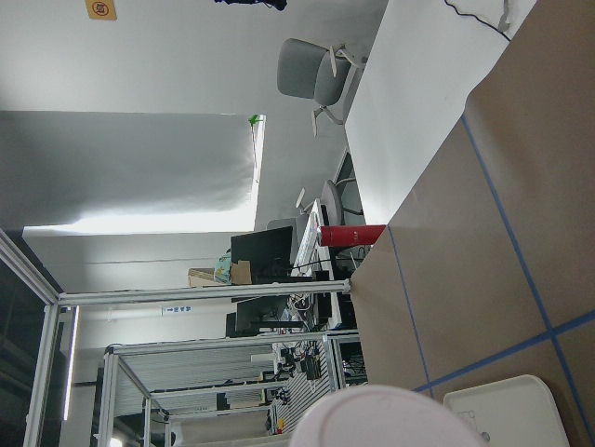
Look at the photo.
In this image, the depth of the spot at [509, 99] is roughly 0.65 meters.
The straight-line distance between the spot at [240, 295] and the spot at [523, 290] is 0.90 meters.
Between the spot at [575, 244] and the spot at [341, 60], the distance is 2.18 meters.
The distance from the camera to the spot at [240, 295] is 1.36 meters.
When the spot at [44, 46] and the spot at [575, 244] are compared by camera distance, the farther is the spot at [44, 46].
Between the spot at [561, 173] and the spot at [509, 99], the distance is 0.16 meters.
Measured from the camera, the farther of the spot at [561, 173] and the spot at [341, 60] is the spot at [341, 60].
